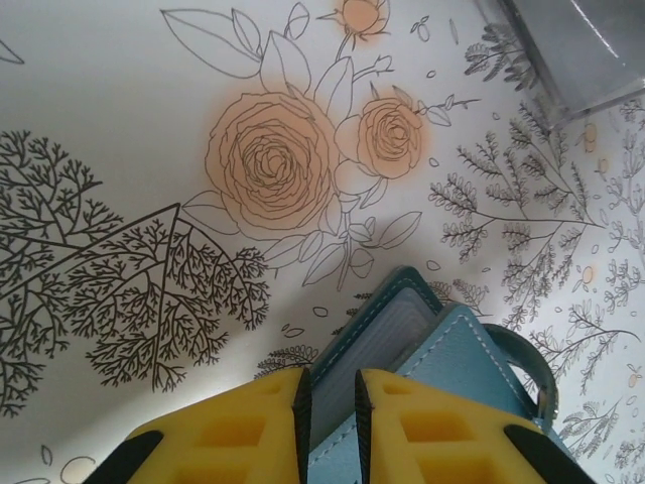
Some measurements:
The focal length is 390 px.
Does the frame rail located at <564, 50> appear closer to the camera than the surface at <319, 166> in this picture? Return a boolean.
false
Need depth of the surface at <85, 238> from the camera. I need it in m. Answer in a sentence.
Relative to the camera, the surface at <85, 238> sits at a depth of 0.089 metres.
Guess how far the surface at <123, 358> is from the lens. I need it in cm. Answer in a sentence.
Looking through the camera, the surface at <123, 358> is about 9.6 centimetres away.
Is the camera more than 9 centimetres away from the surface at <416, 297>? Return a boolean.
true
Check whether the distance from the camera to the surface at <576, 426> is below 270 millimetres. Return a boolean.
true
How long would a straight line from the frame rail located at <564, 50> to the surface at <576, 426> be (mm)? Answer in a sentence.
The segment joining the frame rail located at <564, 50> and the surface at <576, 426> has a length of 183 millimetres.
